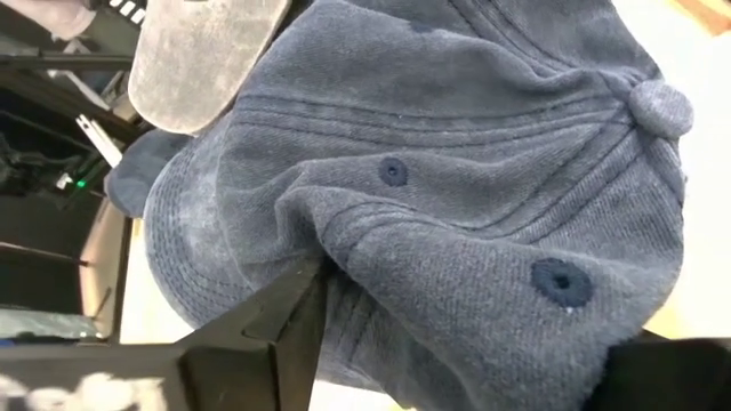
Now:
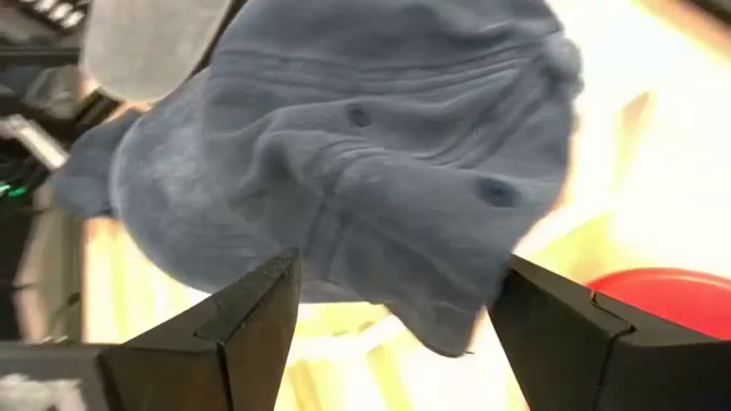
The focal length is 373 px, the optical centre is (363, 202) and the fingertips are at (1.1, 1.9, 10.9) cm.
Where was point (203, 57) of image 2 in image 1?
[234, 96]
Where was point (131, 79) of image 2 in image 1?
[167, 109]
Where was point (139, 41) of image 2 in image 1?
[178, 71]
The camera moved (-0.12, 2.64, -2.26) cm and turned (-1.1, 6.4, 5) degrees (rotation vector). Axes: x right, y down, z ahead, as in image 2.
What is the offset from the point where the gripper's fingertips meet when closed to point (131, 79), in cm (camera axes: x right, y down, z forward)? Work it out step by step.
Match in image 1: (167, 109)
Lens distortion: small
With the camera's turn undone = (167, 109) rotated by (1.1, -6.4, -5) degrees = (101, 115)
Parallax in y = 115 - 79 = 36 px
Pixels from centre = 115 - 202 = -87 px
Depth = (focal length · move down - pixels from centre · move ahead) / parallax = (373 · 2.64 - (-87) · (-2.26)) / 36 = (984.72 - 196.62) / 36 = 788.1 / 36 = 21.9 cm
Right of the camera = (x - centre x) · depth / focal length = (131 - 363) · 21.9 / 373 = -13.6 cm
Down from the camera = (y - centre y) · depth / focal length = (79 - 202) · 21.9 / 373 = -7.2 cm
Offset = (right, down, depth) - fingertips = (-13.6, -7.2, 21.9) - (1.1, 1.9, 10.9) = (-14.7, -9.1, 11.0) cm
Between the fingers? no
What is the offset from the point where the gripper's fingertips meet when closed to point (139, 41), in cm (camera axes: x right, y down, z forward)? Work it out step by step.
Match in image 1: (178, 71)
Lens distortion: small
With the camera's turn undone = (178, 71) rotated by (1.1, -6.4, -5) degrees = (109, 74)
Parallax in y = 74 - 41 = 33 px
Pixels from centre = 74 - 202 = -128 px
Depth = (focal length · move down - pixels from centre · move ahead) / parallax = (373 · 2.64 - (-128) · (-2.26)) / 33 = (984.72 - 289.28) / 33 = 695.44 / 33 = 21.1 cm
Right of the camera ≈ -12.8 cm
Down from the camera ≈ -9.2 cm
Offset = (right, down, depth) - fingertips = (-12.8, -9.2, 21.1) - (1.1, 1.9, 10.9) = (-13.9, -11.1, 10.2) cm
Between the fingers? no
